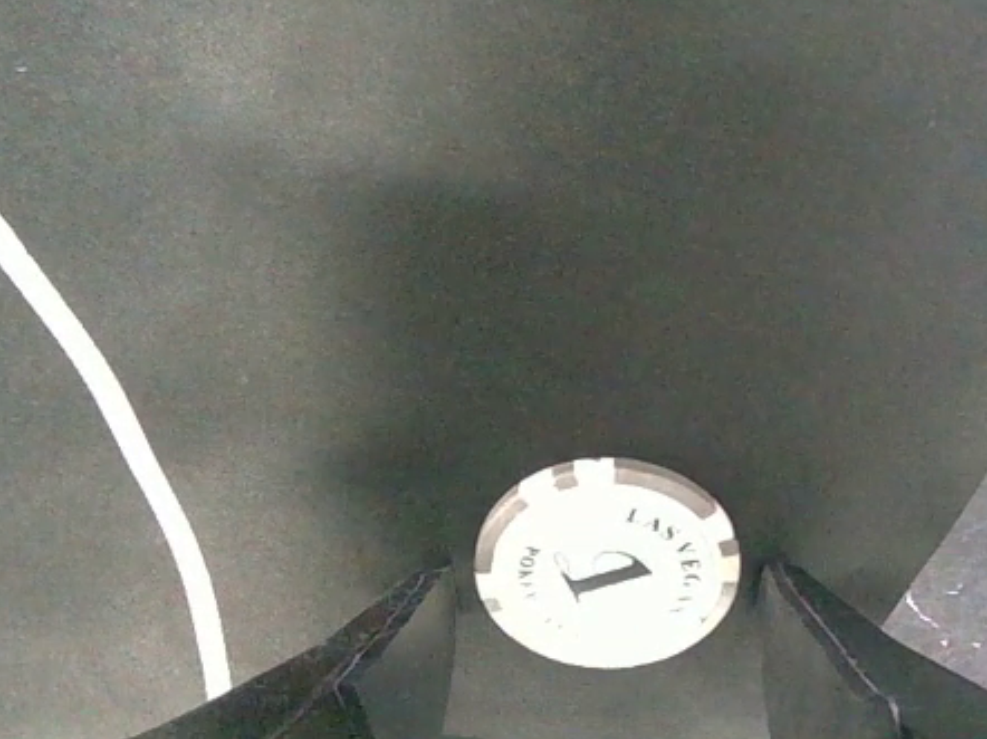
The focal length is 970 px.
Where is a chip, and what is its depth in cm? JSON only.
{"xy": [606, 568], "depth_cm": 14.5}
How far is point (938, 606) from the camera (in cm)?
15.4
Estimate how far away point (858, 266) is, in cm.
12.1
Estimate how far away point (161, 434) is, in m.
0.14
